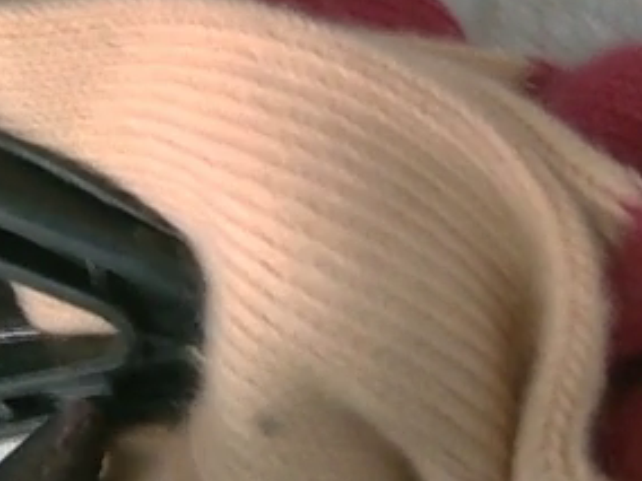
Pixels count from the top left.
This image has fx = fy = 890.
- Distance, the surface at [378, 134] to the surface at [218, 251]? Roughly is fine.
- approximately 2 centimetres
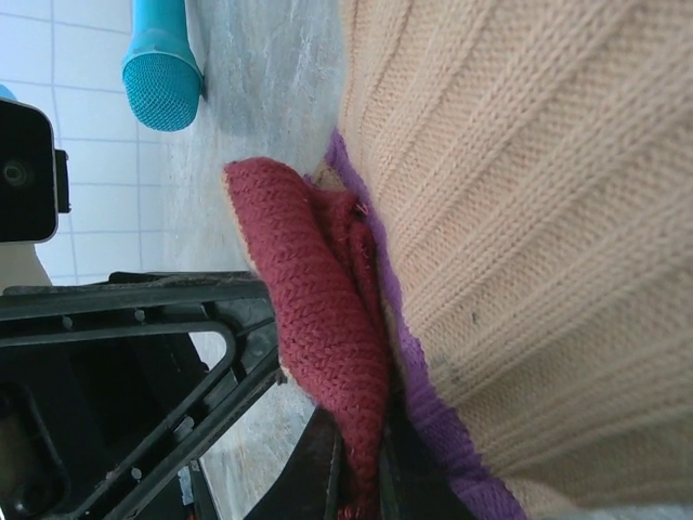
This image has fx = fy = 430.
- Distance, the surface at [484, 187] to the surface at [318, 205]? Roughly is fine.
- approximately 4 centimetres
